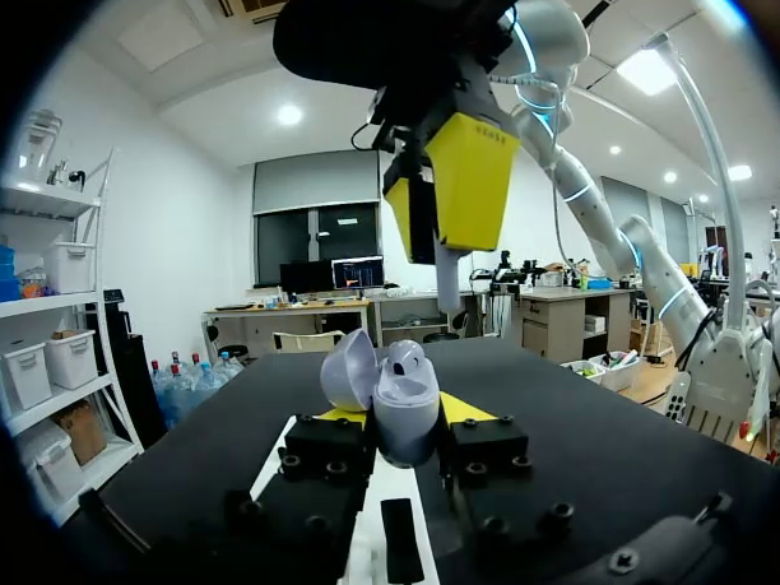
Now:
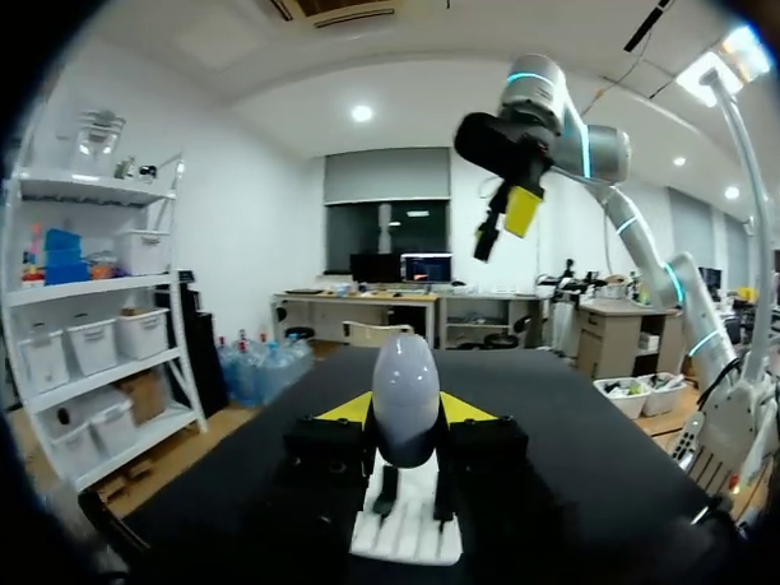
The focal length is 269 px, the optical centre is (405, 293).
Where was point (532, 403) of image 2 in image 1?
[493, 391]
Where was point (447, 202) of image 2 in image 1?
[377, 204]
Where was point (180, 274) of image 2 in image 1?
[108, 292]
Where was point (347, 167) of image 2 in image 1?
[276, 174]
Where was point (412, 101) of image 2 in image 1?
[341, 101]
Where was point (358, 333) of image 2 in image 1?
[290, 343]
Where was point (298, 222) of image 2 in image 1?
[226, 234]
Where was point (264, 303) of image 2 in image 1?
[195, 323]
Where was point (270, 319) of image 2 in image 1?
[202, 339]
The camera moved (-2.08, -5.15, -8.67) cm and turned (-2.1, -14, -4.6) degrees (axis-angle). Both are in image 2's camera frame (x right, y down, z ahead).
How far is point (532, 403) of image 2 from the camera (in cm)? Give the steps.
Match in image 1: (493, 391)
Lens distortion: too large to triangulate
Estimated depth ≈ 44.3 cm
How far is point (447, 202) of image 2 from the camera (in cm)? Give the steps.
Match in image 1: (377, 204)
Lens distortion: small
With the camera's turn undone = (377, 204) rotated by (2.1, 14, 4.6) degrees = (451, 193)
Shift in y = 193 - 202 = -9 px, too small to triangulate
Estimated depth ≈ 291.7 cm
